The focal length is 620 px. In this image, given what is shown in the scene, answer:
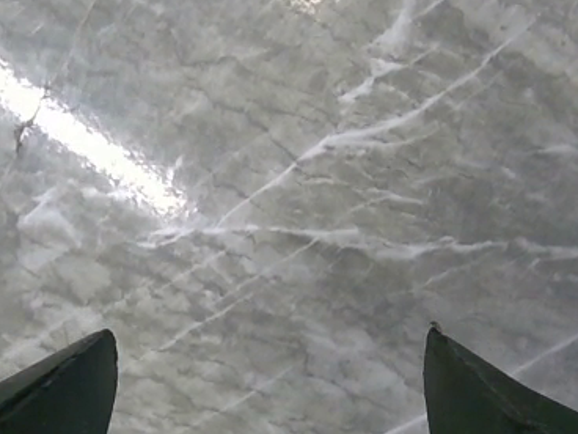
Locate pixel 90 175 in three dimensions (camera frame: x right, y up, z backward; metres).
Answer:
(-0.072, 0.015, -0.227)

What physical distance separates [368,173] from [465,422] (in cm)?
11.6

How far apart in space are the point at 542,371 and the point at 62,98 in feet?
0.652

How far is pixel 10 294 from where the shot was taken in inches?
9.54

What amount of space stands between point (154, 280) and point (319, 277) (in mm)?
63

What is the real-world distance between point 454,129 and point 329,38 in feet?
0.167

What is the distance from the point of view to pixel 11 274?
0.240 meters

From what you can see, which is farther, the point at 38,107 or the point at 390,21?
the point at 38,107

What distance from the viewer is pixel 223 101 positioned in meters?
0.215

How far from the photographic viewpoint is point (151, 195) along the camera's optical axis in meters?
0.225

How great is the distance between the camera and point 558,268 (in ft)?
0.694

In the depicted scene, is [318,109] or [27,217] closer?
[318,109]

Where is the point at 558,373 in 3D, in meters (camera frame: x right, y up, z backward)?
(0.098, -0.057, -0.220)

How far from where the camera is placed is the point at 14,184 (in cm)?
23.2

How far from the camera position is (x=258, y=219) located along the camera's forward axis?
0.222 metres

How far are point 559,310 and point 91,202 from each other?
173 millimetres

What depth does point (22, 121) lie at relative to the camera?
22.6 cm

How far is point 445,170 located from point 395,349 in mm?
68

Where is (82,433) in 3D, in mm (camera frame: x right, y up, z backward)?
(-42, -44, -121)

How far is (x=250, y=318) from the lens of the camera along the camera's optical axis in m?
0.231

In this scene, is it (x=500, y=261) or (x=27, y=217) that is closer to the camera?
(x=500, y=261)
